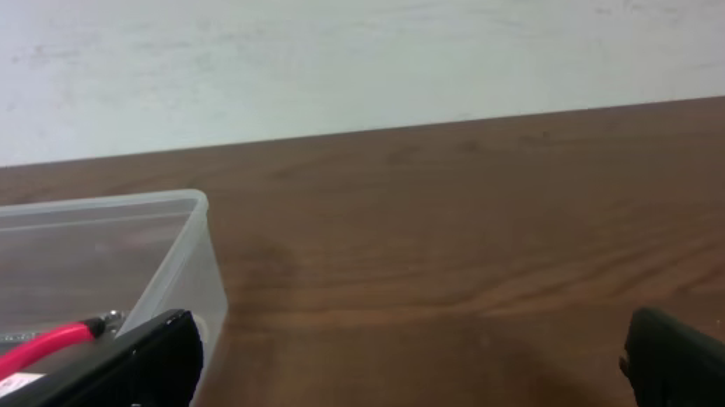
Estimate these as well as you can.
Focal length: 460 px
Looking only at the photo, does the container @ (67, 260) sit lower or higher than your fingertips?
higher
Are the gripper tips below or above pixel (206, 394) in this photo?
above
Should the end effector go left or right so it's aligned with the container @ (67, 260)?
left
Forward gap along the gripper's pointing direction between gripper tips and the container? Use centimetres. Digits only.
20.2
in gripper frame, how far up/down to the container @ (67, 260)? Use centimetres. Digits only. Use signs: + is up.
-12.0
